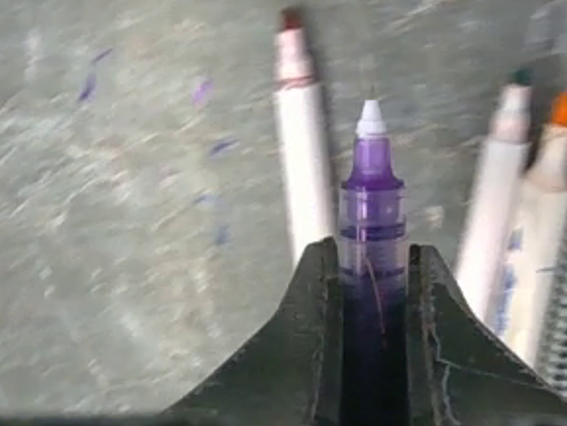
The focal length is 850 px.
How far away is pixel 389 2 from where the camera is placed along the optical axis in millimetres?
181

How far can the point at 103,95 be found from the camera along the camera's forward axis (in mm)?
203

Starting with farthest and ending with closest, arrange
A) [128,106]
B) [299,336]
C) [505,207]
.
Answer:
[128,106] > [505,207] > [299,336]

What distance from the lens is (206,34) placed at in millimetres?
193

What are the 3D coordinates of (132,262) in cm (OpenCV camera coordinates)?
(-3.6, 1.2, 21.5)

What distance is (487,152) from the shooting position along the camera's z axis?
180 millimetres

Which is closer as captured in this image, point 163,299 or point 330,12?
point 330,12

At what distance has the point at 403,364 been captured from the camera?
3.68 inches

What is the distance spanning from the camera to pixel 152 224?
8.29 inches

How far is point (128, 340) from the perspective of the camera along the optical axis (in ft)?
0.729

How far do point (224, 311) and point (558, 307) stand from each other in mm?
80

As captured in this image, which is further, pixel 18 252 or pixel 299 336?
pixel 18 252

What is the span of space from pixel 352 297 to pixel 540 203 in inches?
3.17

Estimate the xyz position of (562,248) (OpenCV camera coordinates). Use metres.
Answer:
(0.062, 0.008, 0.182)

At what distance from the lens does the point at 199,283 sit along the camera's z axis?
213 mm

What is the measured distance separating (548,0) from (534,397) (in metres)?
0.115

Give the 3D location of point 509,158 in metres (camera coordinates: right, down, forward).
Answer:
(0.049, -0.012, 0.179)

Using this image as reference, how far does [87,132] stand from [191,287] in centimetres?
4.5

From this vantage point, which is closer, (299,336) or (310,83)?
(299,336)

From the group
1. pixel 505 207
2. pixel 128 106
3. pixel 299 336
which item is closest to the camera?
pixel 299 336

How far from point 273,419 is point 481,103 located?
4.80 inches

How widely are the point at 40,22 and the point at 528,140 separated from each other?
0.115m

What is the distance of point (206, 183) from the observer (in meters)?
0.204
